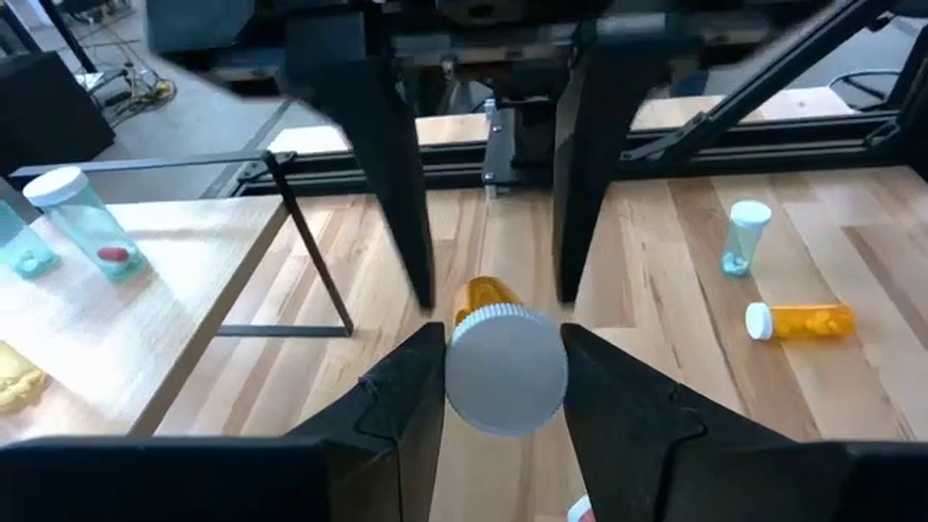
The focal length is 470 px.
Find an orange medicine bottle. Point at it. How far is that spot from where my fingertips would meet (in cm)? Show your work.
Where the fingertips would meet: pixel (510, 347), depth ≈ 11.0 cm
Orange medicine bottle: pixel (508, 354), depth ≈ 9.5 cm
Ahead = object depth − fingertip depth = 9.5 − 11.0 = -1.5 cm
Right of the fingertips ≈ -0.2 cm
Down from the fingertips ≈ -0.1 cm
Distance = √(ahead² + right² + down²) = √((-1.5)² + (-0.2)² + (-0.1)²) = 1.5 cm
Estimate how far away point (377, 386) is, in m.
0.072
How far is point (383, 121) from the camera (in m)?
0.132
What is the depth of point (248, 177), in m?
0.588
